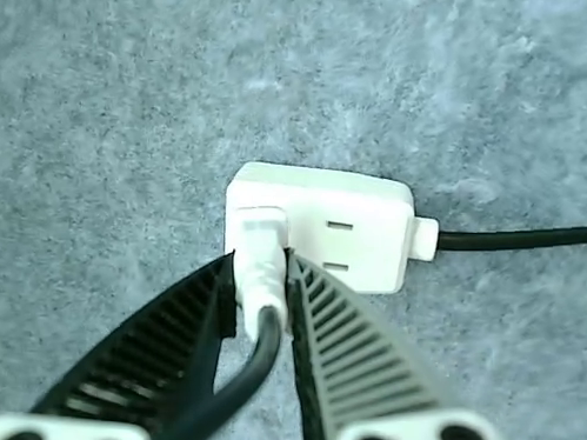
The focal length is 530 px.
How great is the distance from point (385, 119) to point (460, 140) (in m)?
0.02

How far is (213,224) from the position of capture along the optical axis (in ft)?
0.51

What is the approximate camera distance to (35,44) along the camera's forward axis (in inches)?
5.49

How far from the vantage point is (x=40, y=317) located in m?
0.17

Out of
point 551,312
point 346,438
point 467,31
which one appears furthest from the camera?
point 551,312

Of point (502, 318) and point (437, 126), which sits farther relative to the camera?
point (502, 318)

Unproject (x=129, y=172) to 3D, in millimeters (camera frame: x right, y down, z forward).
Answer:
(-47, -14, 151)

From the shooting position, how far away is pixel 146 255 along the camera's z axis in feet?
0.53

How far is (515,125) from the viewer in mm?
137

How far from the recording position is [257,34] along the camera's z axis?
0.13 metres

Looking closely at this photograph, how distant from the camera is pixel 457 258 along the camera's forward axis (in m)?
0.15

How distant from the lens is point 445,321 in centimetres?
16.1

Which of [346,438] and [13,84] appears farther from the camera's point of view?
[13,84]

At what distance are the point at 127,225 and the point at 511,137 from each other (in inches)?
4.33

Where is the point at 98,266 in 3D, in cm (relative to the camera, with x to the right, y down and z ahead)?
(-6.1, 1.5, 16.5)

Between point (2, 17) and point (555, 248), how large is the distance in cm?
16.2

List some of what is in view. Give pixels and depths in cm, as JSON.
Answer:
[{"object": "white outlet socket", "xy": [347, 232], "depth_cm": 13.9}, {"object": "grey carpet", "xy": [72, 90], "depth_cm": 14.3}, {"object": "white two-prong plug", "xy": [260, 232], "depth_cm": 12.8}]

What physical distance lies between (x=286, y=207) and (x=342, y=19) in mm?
49
